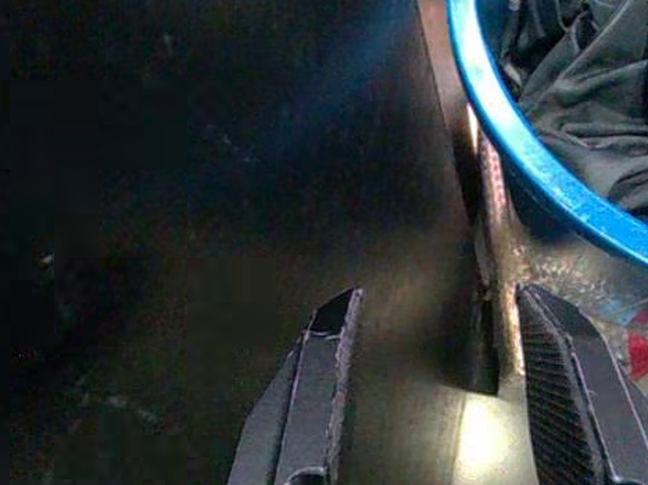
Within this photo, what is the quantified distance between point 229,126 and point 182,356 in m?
0.06

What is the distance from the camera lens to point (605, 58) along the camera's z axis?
0.889ft

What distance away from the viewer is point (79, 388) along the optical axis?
0.343 feet

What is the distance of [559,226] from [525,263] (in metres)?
0.11

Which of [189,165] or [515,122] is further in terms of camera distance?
[515,122]

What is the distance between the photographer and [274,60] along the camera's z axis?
15.4 centimetres

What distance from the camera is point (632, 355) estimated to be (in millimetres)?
407

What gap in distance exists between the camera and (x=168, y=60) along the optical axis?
0.12 m

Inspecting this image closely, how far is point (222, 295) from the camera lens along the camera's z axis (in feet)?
0.46

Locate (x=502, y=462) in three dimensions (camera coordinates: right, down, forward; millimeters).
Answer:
(211, 260, 655)

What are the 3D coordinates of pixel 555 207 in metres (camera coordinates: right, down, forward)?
(0.093, -0.014, 0.221)

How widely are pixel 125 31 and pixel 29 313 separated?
0.05 metres

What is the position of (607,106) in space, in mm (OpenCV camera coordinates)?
(146, -70, 279)

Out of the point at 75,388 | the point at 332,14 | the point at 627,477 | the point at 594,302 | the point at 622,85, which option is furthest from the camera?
the point at 594,302

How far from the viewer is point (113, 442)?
4.45 inches

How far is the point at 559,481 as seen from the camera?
80 millimetres

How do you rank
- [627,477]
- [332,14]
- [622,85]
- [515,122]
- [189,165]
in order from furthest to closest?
[622,85] > [515,122] > [332,14] > [189,165] > [627,477]

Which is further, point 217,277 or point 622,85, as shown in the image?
point 622,85

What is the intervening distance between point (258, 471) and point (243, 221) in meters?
0.09

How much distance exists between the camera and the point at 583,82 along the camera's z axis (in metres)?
0.28

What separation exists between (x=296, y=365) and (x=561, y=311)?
4.6 centimetres

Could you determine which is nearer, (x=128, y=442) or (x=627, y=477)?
(x=627, y=477)

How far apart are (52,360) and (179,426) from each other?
4.1cm
